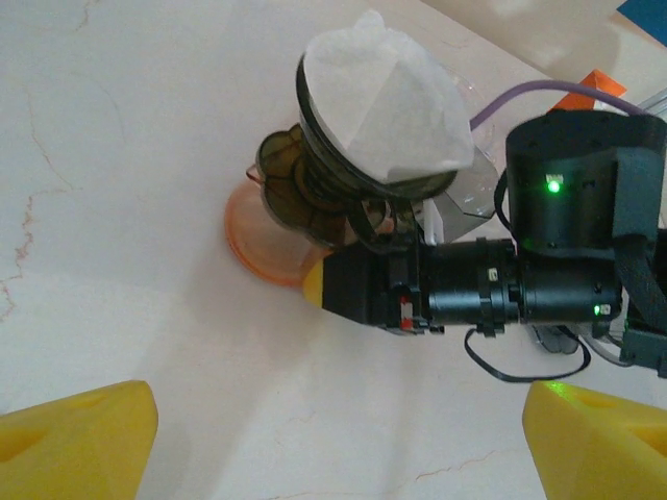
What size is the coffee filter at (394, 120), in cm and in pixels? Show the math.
Actual size ≈ 8.3 cm
Edge pixels: (349, 27), (422, 176)
Size in pixels = √((422 − 349)² + (176 − 27)²) = 166 px
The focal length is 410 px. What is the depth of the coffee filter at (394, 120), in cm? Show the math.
Distance = focal length × actual size / size in pixels = 410 × 8.3 / 166 = 20.5 cm
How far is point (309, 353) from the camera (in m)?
0.33
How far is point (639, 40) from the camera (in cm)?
70.1
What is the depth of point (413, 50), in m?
0.21
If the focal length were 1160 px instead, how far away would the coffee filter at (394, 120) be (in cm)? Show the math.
Distance = focal length × actual size / size in pixels = 1160 × 8.3 / 166 = 58.0 cm
